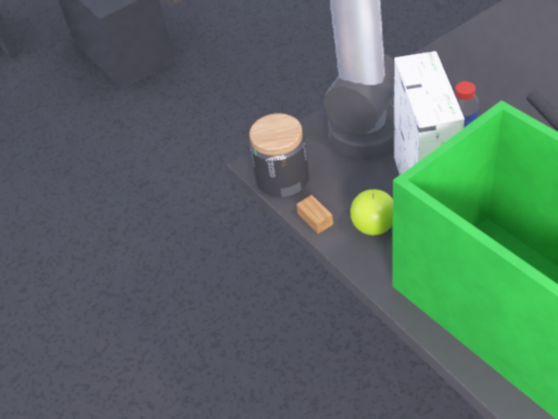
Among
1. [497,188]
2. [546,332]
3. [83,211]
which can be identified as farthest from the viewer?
[83,211]

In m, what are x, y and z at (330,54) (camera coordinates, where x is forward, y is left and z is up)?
(2.523, -0.168, 0.509)

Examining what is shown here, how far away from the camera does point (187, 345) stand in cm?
184.0

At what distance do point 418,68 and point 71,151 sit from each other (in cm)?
150.5

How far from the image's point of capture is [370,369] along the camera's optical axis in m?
1.743

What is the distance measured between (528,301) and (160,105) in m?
1.782

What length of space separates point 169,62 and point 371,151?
146.6 centimetres

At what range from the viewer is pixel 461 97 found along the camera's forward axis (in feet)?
3.975

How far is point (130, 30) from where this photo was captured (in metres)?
2.398

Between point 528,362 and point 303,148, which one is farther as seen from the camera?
point 303,148

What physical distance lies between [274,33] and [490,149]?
1710 millimetres

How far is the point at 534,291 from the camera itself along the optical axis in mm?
826

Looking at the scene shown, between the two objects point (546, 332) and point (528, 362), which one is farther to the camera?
point (528, 362)

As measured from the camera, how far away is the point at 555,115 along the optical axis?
1.123m

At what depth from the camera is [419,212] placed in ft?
3.029

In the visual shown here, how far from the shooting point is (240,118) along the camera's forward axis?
236.2cm

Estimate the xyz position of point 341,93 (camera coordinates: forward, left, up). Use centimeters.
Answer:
(119.2, -9.7, 18.0)

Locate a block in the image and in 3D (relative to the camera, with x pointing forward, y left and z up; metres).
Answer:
[315, 214], at (1.170, -0.055, -0.007)
